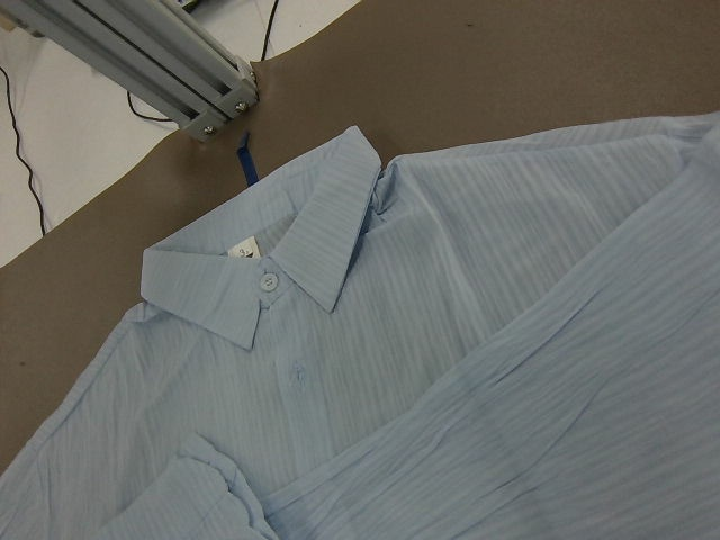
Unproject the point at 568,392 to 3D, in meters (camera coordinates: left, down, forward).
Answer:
(-0.100, 0.059, 0.250)

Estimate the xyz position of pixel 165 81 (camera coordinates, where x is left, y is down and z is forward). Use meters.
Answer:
(0.137, -0.131, 0.364)

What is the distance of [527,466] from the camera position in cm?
25.0

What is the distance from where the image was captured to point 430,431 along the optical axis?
10.89 inches

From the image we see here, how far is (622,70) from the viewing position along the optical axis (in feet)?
0.928

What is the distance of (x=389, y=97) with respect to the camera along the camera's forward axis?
352 mm

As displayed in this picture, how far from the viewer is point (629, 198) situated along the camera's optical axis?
0.856 ft

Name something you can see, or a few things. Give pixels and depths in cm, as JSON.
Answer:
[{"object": "aluminium post", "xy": [147, 57], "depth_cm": 34.7}]

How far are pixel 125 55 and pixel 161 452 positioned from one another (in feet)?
0.879

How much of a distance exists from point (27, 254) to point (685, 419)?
550mm

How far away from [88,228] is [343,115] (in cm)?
26.8

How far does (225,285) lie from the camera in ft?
1.221

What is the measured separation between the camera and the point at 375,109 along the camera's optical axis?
355mm

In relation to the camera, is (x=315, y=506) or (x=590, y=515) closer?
(x=590, y=515)

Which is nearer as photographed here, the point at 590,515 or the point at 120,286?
the point at 590,515

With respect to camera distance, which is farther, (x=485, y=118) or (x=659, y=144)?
(x=485, y=118)

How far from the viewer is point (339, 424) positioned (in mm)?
304

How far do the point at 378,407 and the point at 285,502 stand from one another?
0.079 meters
